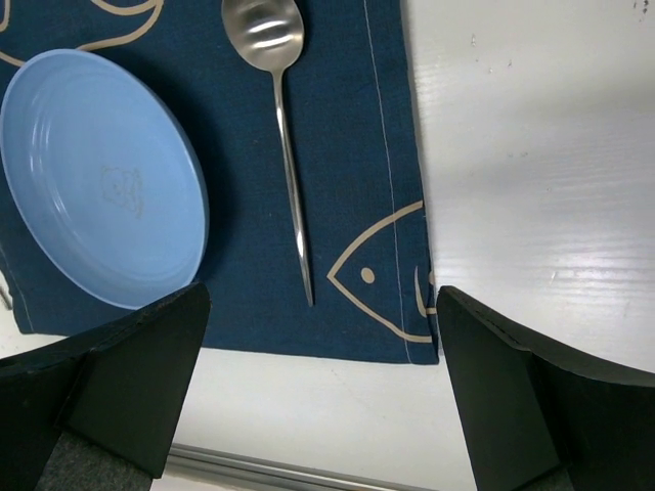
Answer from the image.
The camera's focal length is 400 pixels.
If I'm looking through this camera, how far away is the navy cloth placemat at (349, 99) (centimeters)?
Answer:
23.8 centimeters
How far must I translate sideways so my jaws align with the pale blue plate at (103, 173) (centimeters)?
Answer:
18.6 centimeters to the left
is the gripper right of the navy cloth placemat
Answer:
no
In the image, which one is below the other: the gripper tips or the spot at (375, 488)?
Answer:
the spot at (375, 488)
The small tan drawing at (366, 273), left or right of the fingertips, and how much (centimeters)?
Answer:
2.6 centimeters to the right
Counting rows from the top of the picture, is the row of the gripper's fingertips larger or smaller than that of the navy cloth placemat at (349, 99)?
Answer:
larger
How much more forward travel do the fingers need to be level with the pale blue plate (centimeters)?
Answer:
17.0 centimeters
